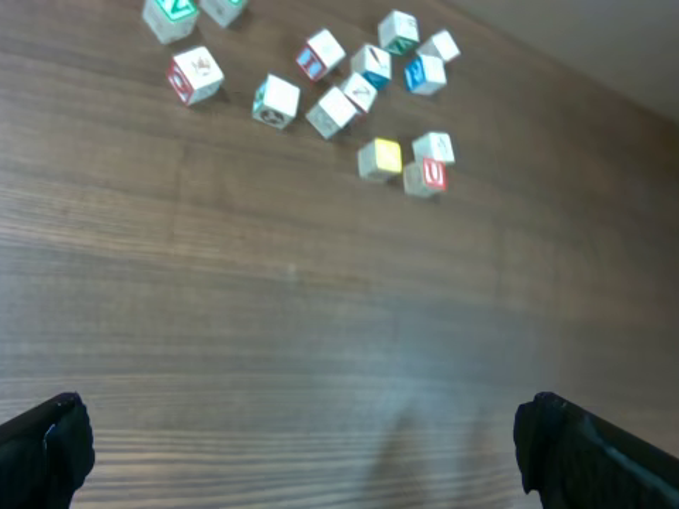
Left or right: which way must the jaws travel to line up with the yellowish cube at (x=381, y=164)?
right

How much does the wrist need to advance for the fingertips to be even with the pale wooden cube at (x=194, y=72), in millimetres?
315 mm

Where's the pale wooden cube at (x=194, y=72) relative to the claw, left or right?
left

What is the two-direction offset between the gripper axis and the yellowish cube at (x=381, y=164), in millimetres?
67 mm to the right, 42 mm down

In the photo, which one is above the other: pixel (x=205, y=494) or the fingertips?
the fingertips

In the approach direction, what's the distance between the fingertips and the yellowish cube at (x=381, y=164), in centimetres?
35.7 cm

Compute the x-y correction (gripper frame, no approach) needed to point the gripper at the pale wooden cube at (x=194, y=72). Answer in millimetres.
91 mm to the left, 43 mm up

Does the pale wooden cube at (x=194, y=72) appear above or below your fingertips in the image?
above

